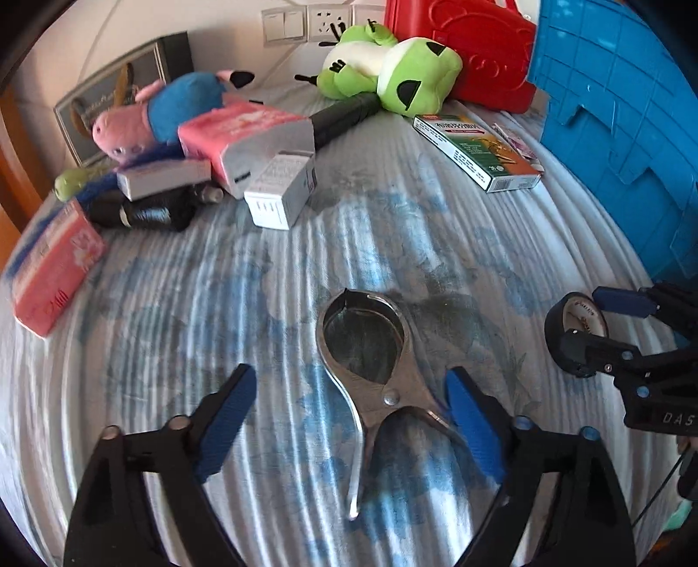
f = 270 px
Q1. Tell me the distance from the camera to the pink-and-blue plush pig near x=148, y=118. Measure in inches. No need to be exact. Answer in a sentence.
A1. In camera coordinates, the pink-and-blue plush pig near x=148, y=118 has a depth of 8 inches.

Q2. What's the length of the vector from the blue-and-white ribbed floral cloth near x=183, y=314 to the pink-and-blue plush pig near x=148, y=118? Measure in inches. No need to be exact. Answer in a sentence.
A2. Between the blue-and-white ribbed floral cloth near x=183, y=314 and the pink-and-blue plush pig near x=148, y=118, the distance is 11 inches.

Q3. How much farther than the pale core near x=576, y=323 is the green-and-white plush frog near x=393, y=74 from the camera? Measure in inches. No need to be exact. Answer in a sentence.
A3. Along the optical axis, the green-and-white plush frog near x=393, y=74 lies beyond the pale core near x=576, y=323 by 4 inches.

